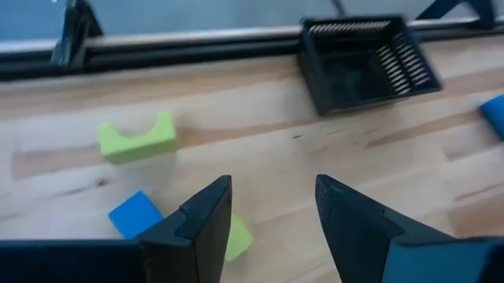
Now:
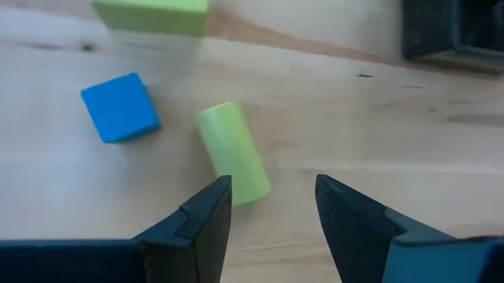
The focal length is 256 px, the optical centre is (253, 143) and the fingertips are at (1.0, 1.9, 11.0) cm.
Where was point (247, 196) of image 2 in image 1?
[237, 250]
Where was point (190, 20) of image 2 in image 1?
[165, 144]
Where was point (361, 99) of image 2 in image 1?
[301, 153]
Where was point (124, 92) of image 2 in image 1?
[137, 206]
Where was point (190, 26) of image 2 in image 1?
[166, 147]
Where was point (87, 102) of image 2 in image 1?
[114, 220]
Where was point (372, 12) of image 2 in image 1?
[287, 94]
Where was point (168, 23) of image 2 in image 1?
[152, 150]
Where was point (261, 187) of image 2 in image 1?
[246, 240]
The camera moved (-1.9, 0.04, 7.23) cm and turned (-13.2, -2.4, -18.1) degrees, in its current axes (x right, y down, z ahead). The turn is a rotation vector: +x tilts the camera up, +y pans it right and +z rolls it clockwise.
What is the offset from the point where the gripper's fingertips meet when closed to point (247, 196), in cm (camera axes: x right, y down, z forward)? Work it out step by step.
Same point in image 1: (237, 250)
Lens distortion: small
With the camera's turn undone = (237, 250) rotated by (13.2, 2.4, 18.1) degrees = (227, 179)
Parallax in x = 227 - 247 = -20 px
Pixels from centre = 227 - 253 = -26 px
Depth = (focal length * move right - pixels from centre * move ahead) / parallax = (256 * (-1.9) - (-26) * 7.23) / (-20) = (-486.4 - (-187.98)) / (-20) = -298.42 / (-20) = 14.9 cm
Right of the camera = (x - centre x) * depth / focal length = (247 - 253) * 14.9 / 256 = -0.3 cm
Down from the camera = (y - centre y) * depth / focal length = (196 - 143) * 14.9 / 256 = 3.1 cm
Offset = (right, down, depth) - fingertips = (-0.3, 3.1, 14.9) - (1.0, 1.9, 11.0) = (-1.3, 1.2, 3.9) cm
Between the fingers? no
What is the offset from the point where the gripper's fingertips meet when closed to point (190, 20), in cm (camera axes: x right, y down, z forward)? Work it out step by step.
Same point in image 1: (165, 144)
Lens distortion: small
With the camera's turn undone = (165, 144) rotated by (13.2, 2.4, 18.1) degrees = (187, 59)
Parallax in y = 59 - 20 = 39 px
Pixels from centre = 59 - 143 = -84 px
Depth = (focal length * move down - pixels from centre * move ahead) / parallax = (256 * 0.04 - (-84) * 7.23) / 39 = (10.24 - (-607.32)) / 39 = 617.56 / 39 = 15.8 cm
Right of the camera ~ -4.0 cm
Down from the camera ~ -7.7 cm
Offset = (right, down, depth) - fingertips = (-4.0, -7.7, 15.8) - (1.0, 1.9, 11.0) = (-5.0, -9.6, 4.8) cm
Between the fingers? no
